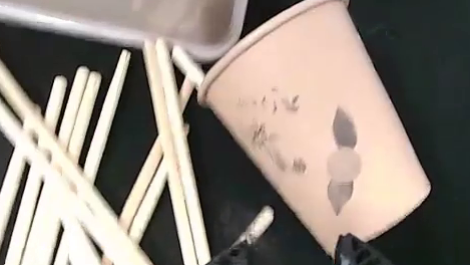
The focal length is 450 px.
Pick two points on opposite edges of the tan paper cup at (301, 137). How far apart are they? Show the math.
True size: about 6.0 cm
Edges: (254, 161), (386, 95)
Apparent size = sqrt((386 - 254)^2 + (161 - 95)^2) = 148 px
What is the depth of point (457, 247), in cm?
22.9
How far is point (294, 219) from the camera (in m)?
0.22
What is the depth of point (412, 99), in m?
0.24
